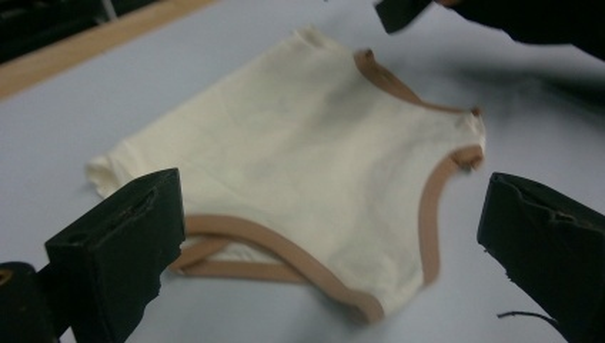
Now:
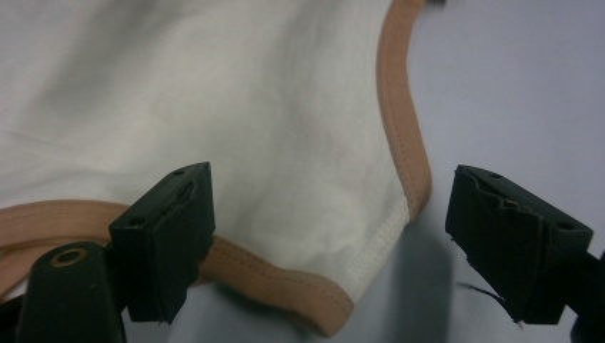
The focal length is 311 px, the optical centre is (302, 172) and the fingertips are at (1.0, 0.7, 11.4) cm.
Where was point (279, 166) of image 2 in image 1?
[357, 235]
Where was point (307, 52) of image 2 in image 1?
[383, 180]
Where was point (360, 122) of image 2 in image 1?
[405, 225]
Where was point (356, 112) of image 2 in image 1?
[404, 219]
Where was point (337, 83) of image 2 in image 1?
[397, 201]
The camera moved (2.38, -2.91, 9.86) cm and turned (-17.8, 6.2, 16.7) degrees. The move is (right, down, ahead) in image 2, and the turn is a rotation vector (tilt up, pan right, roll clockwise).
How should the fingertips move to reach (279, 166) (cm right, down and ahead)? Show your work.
Match in image 1: (357, 235)
Lens distortion: small
Without the rotation = (357, 235) rotated by (17.8, -6.2, -16.7) degrees = (324, 125)
Shift in x = 324 − 279 = 45 px
Pixels from centre = 324 − 302 = 22 px
Depth = (focal length × move right − pixels from centre × move ahead) / shift = (311 × 2.38 − 22 × 9.86) / 45 = (740.18 − 216.92) / 45 = 523.26 / 45 = 11.6 cm
Right of the camera = (x − centre x) × depth / focal length = (279 − 302) × 11.6 / 311 = -0.9 cm
Down from the camera = (y − centre y) × depth / focal length = (166 − 172) × 11.6 / 311 = -0.2 cm
From the fingertips = (right, down, depth) − fingertips = (-0.9, -0.2, 11.6) − (1.0, 0.7, 11.4) = (-1.9, -0.9, 0.2) cm
Between the fingers? maybe
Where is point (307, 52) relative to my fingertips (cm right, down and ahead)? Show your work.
Match in image 1: (383, 180)
Lens distortion: small
Without the rotation = (383, 180) rotated by (17.8, -6.2, -16.7) degrees = (336, 63)
Shift in x = 336 − 307 = 29 px
Pixels from centre = 336 − 302 = 34 px
Depth = (focal length × move right − pixels from centre × move ahead) / shift = (311 × 2.38 − 34 × 9.86) / 29 = (740.18 − 335.24) / 29 = 404.94 / 29 = 14.0 cm
Right of the camera = (x − centre x) × depth / focal length = (307 − 302) × 14.0 / 311 = 0.2 cm
Down from the camera = (y − centre y) × depth / focal length = (52 − 172) × 14.0 / 311 = -5.4 cm
From the fingertips = (right, down, depth) − fingertips = (0.2, -5.4, 14.0) − (1.0, 0.7, 11.4) = (-0.8, -6.1, 2.6) cm
Between the fingers? no
